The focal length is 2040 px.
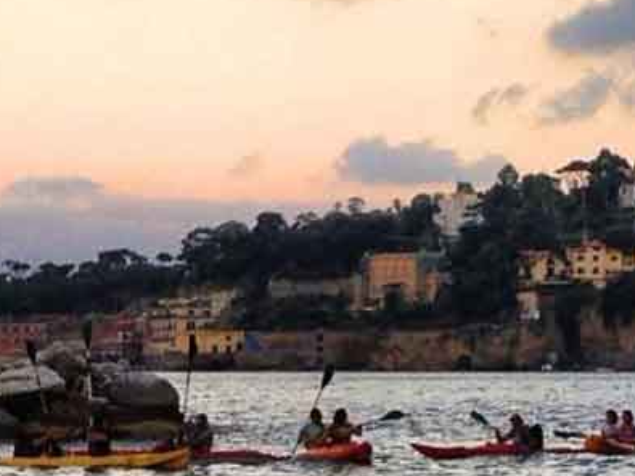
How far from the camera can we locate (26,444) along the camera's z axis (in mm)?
46574

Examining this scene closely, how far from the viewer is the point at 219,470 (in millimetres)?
48338

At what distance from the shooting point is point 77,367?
65131 mm

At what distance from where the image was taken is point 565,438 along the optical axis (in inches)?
2271

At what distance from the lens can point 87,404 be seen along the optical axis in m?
62.6

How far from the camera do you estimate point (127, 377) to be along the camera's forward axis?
68547 mm

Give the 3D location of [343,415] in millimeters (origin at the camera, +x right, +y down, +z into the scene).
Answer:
(620, 4249, 48930)

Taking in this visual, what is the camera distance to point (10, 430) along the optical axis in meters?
61.9

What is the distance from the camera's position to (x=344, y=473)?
4782 centimetres

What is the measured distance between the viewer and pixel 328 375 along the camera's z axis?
51.3 metres
